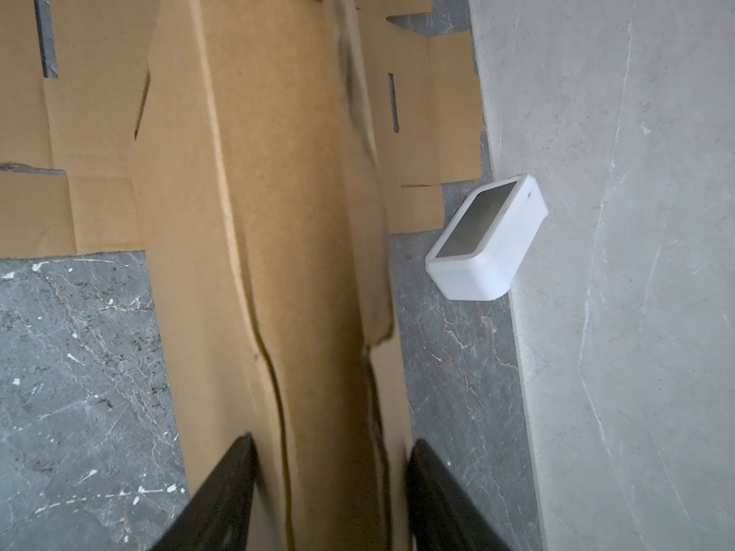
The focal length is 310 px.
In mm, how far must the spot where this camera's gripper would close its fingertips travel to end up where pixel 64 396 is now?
182

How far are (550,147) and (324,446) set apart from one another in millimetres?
451

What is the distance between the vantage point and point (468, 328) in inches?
15.41

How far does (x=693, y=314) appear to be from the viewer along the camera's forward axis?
1.144 feet

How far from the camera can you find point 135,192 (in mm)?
181

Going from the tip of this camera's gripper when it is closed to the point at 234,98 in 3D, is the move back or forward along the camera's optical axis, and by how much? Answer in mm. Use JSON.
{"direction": "back", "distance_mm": 29}

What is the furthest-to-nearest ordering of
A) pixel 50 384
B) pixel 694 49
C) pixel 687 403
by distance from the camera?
pixel 687 403
pixel 694 49
pixel 50 384

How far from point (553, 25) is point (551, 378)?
0.414 meters

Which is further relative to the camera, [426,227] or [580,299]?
[580,299]

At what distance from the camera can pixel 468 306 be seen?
39.3 centimetres

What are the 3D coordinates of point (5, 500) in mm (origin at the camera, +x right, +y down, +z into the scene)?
(-198, 116, 146)

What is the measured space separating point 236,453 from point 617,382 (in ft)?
1.545

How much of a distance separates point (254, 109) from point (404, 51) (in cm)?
34.4

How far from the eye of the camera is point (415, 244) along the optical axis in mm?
342

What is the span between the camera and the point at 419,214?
343mm

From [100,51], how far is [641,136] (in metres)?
0.477

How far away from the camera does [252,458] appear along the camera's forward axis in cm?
8.3

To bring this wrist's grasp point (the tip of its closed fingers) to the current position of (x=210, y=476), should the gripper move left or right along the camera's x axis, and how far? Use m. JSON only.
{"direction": "left", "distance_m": 0.027}

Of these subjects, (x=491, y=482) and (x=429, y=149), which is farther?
(x=491, y=482)

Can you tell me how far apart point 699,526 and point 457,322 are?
322 mm

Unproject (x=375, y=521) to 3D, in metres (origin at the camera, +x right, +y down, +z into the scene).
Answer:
(0.002, 0.056, 0.076)

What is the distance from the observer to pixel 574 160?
0.396 metres

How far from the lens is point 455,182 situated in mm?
386

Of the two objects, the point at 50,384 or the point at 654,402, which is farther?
the point at 654,402

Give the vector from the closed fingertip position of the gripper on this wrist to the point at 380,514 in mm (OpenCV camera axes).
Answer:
(15, 4, -17)

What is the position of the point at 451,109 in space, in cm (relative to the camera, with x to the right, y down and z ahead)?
(9.2, -17.6, 36.4)

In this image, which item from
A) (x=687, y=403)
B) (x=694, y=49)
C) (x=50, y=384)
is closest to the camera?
(x=50, y=384)
